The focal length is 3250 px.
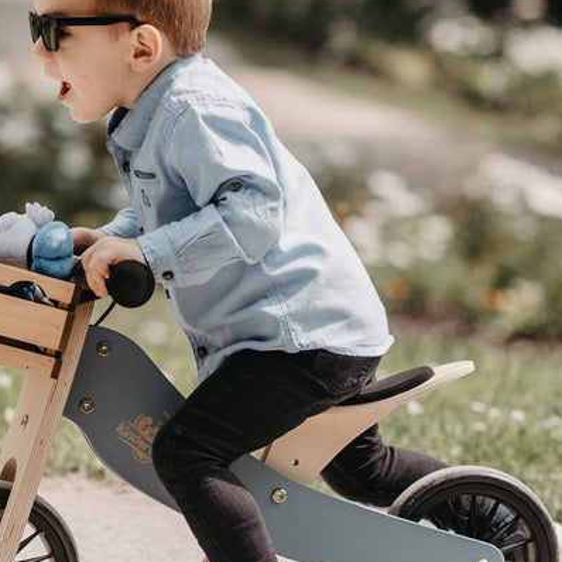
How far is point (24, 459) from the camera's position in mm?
6196

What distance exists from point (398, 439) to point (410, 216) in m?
6.31

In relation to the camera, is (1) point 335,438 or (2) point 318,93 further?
(2) point 318,93

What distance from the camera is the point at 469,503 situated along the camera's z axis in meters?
6.77

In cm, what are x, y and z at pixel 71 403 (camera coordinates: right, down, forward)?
(-41, 24, 631)

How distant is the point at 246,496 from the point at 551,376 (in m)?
5.05

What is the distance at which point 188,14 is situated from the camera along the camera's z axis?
605cm

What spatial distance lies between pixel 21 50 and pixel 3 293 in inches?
824

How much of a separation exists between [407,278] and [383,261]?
7.6 inches

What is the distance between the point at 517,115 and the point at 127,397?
18922mm

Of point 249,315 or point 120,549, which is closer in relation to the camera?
point 249,315

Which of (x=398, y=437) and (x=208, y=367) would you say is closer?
(x=208, y=367)

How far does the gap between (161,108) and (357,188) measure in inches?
450

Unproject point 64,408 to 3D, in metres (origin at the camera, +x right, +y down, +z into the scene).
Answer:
(-0.42, 0.25, 6.26)

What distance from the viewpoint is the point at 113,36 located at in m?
6.03

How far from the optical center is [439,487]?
21.8 feet

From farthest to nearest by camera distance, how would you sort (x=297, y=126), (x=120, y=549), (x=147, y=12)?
(x=297, y=126) > (x=120, y=549) > (x=147, y=12)

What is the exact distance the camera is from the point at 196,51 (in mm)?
6177

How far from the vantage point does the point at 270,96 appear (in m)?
25.0

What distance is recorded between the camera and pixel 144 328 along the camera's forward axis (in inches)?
545

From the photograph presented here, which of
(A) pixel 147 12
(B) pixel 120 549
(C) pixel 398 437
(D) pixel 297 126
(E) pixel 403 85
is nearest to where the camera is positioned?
(A) pixel 147 12

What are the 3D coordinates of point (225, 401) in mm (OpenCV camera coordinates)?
(-105, 227, 6108)

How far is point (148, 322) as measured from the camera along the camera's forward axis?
560 inches
